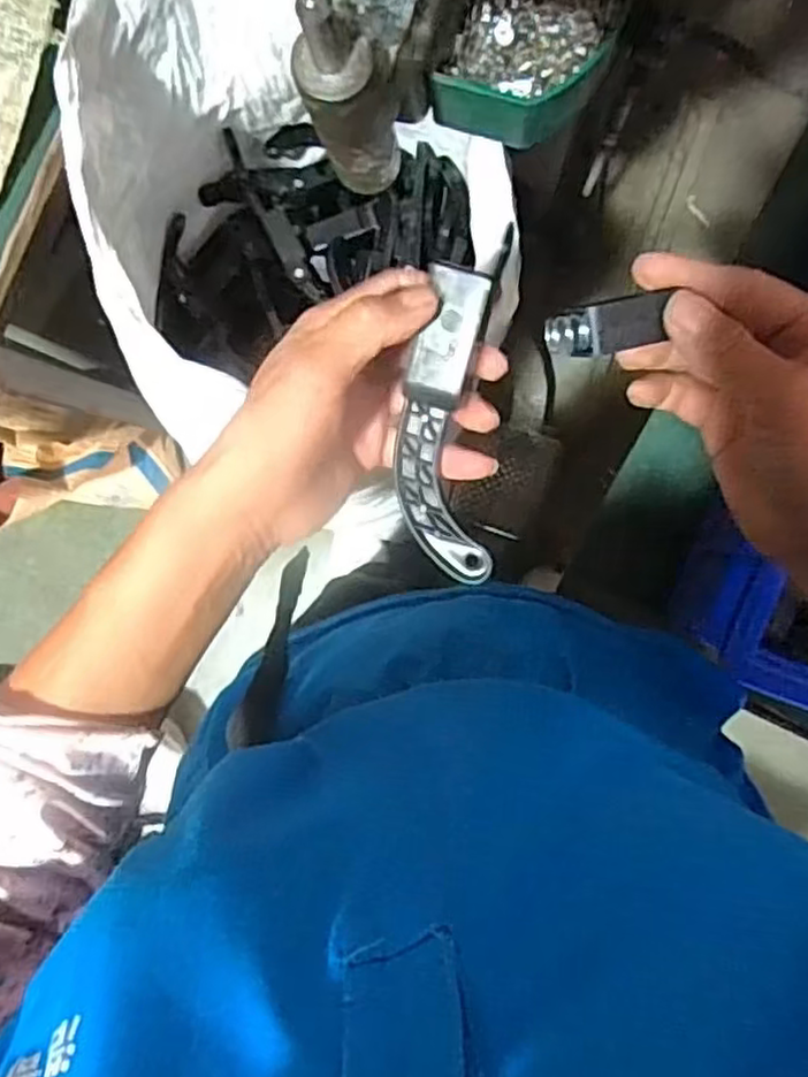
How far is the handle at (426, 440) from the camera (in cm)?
34.2
